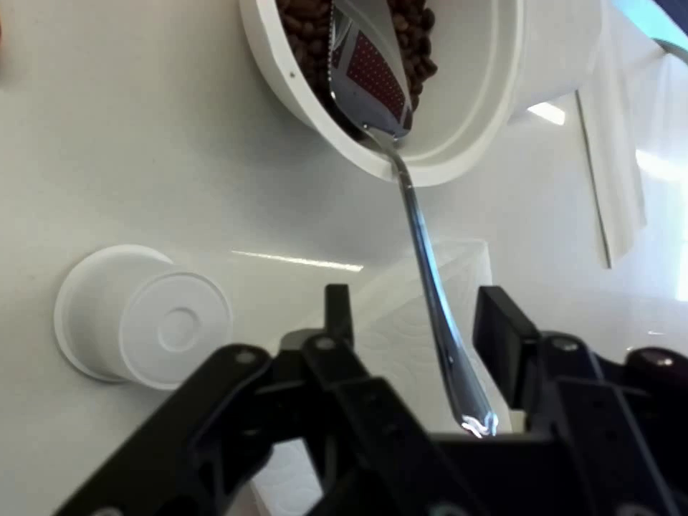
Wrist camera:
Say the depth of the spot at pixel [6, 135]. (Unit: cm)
16.3 centimetres
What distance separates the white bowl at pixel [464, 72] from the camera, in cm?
26.1 centimetres
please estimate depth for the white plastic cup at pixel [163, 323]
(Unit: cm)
15.5 centimetres
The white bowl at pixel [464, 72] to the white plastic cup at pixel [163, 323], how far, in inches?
7.5 inches
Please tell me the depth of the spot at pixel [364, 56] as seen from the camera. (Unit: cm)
22.1 centimetres
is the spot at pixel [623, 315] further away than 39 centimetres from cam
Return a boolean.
true
